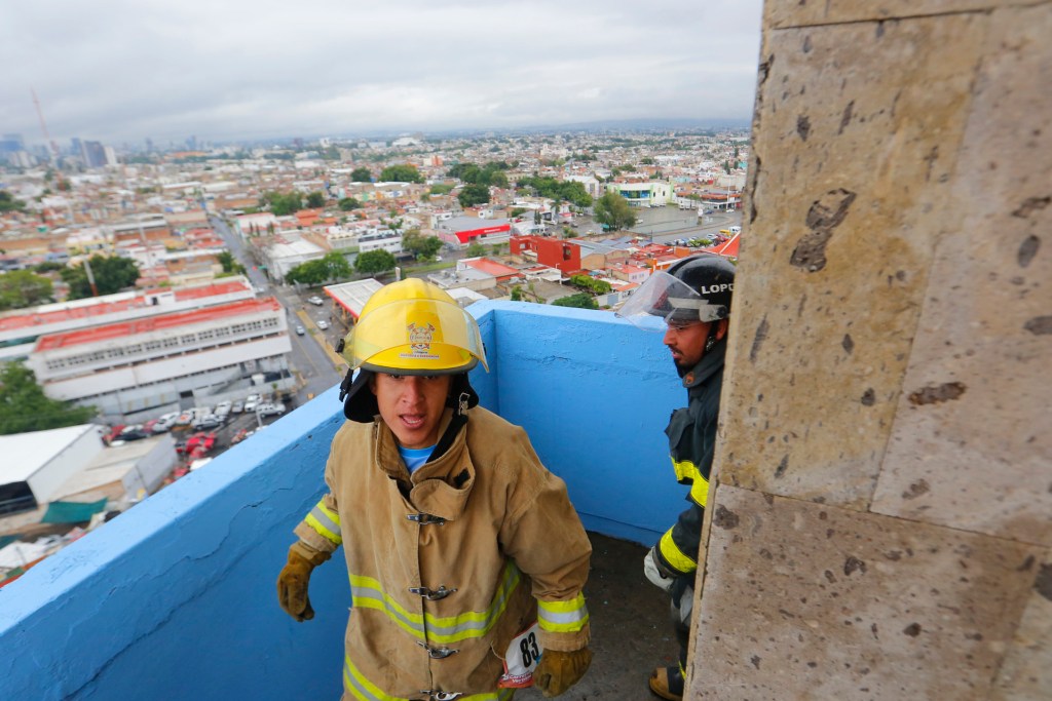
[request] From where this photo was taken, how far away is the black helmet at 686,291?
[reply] 1.73 m
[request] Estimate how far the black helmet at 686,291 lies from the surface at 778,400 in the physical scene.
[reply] 0.84 m
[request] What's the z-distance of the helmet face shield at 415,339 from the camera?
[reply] 1.41 m
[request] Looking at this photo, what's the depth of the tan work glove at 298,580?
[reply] 1.61 m
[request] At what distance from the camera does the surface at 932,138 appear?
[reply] 0.78 m
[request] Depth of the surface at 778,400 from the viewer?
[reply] 0.93 m
